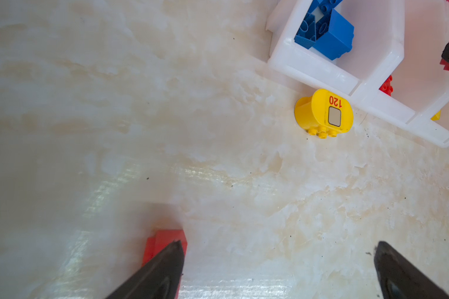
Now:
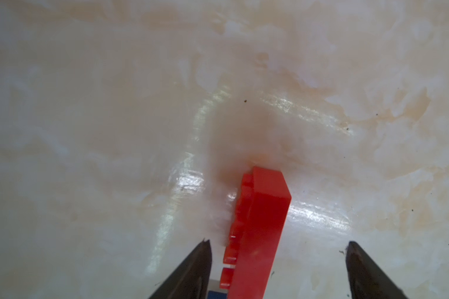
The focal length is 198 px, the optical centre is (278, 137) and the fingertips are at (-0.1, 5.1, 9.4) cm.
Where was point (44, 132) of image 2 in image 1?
out of view
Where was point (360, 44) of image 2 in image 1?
[231, 131]
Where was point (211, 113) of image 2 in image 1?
[115, 193]
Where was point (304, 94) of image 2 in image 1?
[196, 167]
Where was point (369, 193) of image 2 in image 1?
[256, 231]
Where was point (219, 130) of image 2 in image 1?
[123, 206]
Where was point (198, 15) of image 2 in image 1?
[105, 122]
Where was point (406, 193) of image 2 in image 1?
[283, 224]
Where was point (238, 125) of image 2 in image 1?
[141, 198]
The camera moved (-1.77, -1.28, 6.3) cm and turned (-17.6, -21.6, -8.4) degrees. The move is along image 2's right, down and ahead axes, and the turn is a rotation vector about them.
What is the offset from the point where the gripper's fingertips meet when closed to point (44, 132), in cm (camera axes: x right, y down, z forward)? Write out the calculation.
Match in image 1: out of view, so can't triangulate
Depth by eye ~ 10.5 cm
Right of the camera = (x - centre x) * depth / focal length = (44 - 278) * 10.5 / 198 = -12.4 cm
Down from the camera = (y - centre y) * depth / focal length = (132 - 137) * 10.5 / 198 = -0.3 cm
From the fingertips = (right, down, depth) - fingertips = (-12.4, -0.3, 10.5) - (-0.1, 5.1, 9.4) = (-12.3, -5.4, 1.1) cm
Between the fingers? no
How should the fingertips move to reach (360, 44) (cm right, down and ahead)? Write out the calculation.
Match in image 1: (231, 131)
Lens distortion: small
With the camera's turn undone = (231, 131) rotated by (17.6, 21.6, 8.4) degrees = (313, 66)
Shift in x = 313 - 360 = -47 px
Pixels from centre = 313 - 278 = 35 px
Depth = (focal length * move right - pixels from centre * move ahead) / shift = (198 * (-1.77) - 35 * 6.3) / (-47) = (-350.46 - 220.5) / (-47) = -570.96 / (-47) = 12.1 cm
Right of the camera ~ 5.0 cm
Down from the camera ~ -5.3 cm
From the fingertips = (right, down, depth) - fingertips = (5.0, -5.3, 12.1) - (-0.1, 5.1, 9.4) = (5.1, -10.4, 2.7) cm
Between the fingers? no
